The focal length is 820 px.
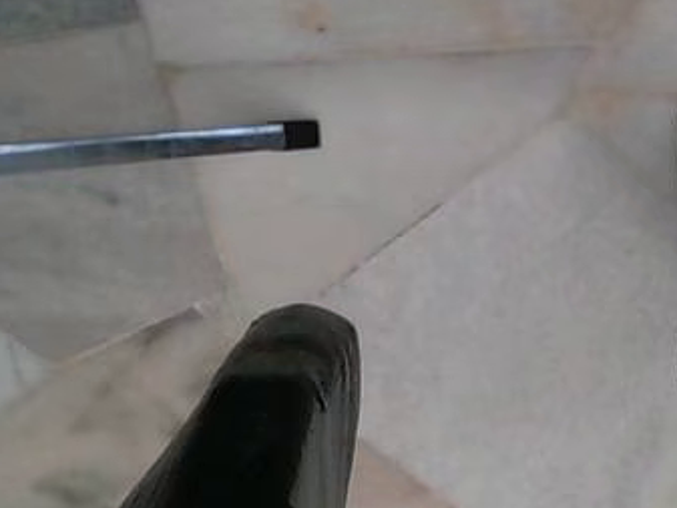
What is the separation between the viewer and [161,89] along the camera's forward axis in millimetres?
686

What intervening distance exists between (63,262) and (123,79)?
171 mm

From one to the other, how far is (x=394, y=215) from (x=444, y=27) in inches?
5.90

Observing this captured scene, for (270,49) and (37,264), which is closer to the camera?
(270,49)

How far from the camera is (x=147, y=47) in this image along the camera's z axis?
683 mm

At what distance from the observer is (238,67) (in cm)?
66.4

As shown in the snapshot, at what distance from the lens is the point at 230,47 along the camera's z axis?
0.663 metres

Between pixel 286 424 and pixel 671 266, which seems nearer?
pixel 286 424

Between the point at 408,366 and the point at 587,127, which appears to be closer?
the point at 587,127

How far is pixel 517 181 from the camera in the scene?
0.620 metres

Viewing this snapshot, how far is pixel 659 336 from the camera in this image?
606 mm

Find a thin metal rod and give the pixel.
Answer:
[59,153]

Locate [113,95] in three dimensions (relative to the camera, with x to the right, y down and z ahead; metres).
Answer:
(-0.179, -0.128, 0.701)

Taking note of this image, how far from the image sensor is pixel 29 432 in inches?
31.77

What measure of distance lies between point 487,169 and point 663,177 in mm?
135

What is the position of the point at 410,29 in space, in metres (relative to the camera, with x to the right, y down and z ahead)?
(0.056, -0.171, 0.622)

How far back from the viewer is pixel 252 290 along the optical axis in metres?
0.700

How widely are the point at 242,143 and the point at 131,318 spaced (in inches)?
8.28
